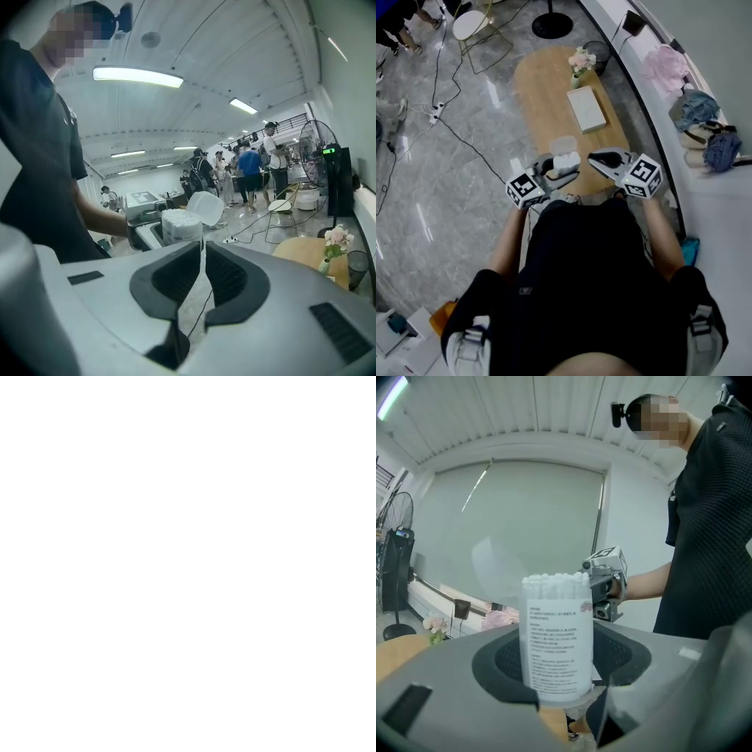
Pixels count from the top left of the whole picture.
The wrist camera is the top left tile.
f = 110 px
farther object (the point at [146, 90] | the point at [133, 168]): point at [133, 168]
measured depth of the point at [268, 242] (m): 1.21
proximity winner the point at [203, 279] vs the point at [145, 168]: point at [203, 279]
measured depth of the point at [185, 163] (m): 5.84
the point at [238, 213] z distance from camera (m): 2.49
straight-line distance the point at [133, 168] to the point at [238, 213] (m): 5.34
